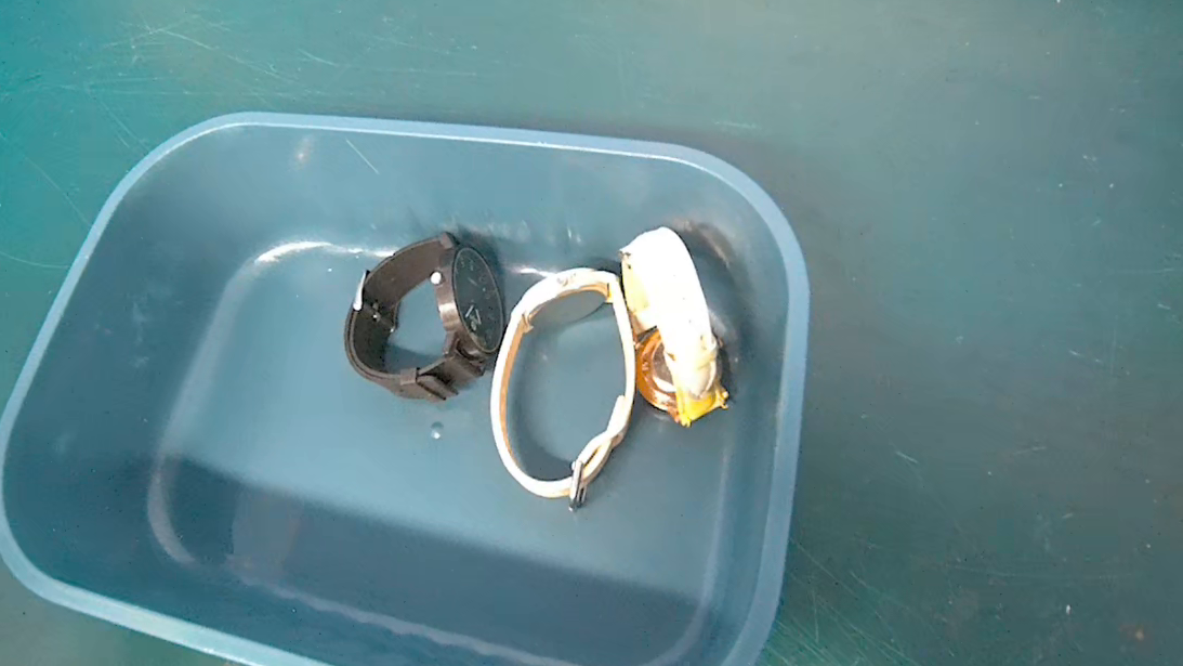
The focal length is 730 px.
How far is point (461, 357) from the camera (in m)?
0.262
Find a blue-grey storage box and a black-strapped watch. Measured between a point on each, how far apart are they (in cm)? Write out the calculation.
Blue-grey storage box: pixel (237, 503), depth: about 28.1 cm
Black-strapped watch: pixel (446, 263), depth: about 25.7 cm
Gap across the image: about 11.7 cm
Depth gap = 28.1 - 25.7 = 2.4 cm
Total distance = sqrt(gap across the image^2 + depth gap^2) = sqrt(11.7^2 + 2.4^2) = 11.9 cm
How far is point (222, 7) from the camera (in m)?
0.394
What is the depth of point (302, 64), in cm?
36.6
